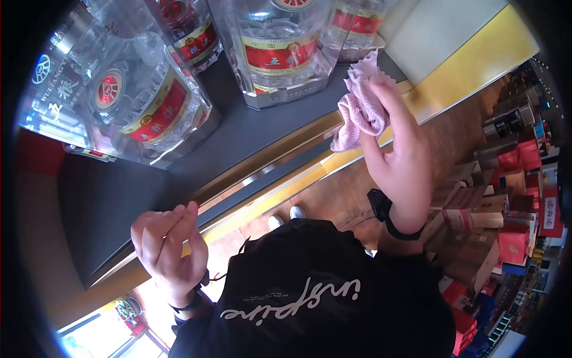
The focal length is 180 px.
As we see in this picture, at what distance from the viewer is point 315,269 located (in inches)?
10.42

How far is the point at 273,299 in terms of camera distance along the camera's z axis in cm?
22.8

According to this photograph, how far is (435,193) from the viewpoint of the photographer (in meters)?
1.816

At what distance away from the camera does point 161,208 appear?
0.587 feet

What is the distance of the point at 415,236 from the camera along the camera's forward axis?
242 mm

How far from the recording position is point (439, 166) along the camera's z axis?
170.0cm

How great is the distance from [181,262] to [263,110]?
199 mm

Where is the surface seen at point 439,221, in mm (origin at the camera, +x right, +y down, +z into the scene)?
(1289, 371, 1212)

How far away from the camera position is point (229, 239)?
142.0cm

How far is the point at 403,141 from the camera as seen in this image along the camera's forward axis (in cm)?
16.8

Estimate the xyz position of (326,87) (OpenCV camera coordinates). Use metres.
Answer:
(0.042, -0.116, 0.212)

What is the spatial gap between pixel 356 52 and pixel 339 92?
0.070 meters

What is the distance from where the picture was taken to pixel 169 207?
181mm

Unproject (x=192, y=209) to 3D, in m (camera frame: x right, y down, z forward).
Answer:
(-0.111, 0.033, 0.177)
